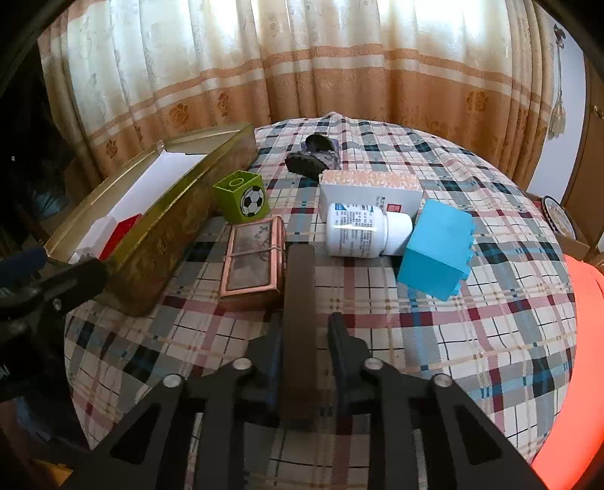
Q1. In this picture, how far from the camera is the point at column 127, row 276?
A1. 11.9 centimetres.

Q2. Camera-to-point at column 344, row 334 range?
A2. 9.7 centimetres.

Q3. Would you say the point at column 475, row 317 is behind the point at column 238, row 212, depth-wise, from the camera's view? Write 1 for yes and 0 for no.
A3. 0

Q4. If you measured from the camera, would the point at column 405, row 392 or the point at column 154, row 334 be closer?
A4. The point at column 405, row 392.

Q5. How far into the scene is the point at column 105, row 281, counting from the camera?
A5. 10.6 centimetres.

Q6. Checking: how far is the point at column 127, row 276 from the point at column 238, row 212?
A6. 10.0 centimetres.

